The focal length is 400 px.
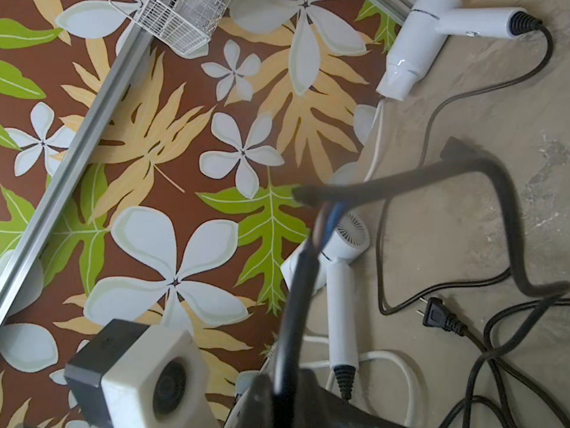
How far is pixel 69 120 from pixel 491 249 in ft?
1.886

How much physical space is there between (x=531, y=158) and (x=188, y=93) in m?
0.486

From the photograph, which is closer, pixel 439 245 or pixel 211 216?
pixel 439 245

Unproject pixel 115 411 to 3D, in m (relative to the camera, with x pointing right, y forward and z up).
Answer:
(-0.063, 0.153, -0.067)

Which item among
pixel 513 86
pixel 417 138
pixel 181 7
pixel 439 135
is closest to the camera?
pixel 513 86

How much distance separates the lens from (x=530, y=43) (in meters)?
0.440

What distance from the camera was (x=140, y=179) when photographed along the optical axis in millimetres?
625

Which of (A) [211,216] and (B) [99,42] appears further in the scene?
(A) [211,216]

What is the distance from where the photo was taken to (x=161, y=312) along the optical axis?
2.195 ft

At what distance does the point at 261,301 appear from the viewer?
0.730 m

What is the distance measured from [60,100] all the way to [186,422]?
1.781 feet

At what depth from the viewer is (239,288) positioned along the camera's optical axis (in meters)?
0.712

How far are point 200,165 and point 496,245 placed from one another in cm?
44.8

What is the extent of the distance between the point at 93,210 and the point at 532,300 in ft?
1.871

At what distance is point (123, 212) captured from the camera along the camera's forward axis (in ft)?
2.045

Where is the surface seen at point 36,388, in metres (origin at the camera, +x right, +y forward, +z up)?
(-0.376, 0.617, -0.243)

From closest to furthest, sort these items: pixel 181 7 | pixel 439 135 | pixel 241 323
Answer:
pixel 181 7 < pixel 439 135 < pixel 241 323

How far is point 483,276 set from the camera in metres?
0.385

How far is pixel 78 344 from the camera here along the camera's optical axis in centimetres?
63.0

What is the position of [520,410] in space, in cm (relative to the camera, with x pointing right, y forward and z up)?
(17.5, 31.5, -13.4)

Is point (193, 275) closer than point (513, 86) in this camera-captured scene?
No

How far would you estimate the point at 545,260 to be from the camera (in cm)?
34.0

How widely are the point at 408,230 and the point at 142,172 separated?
16.09 inches
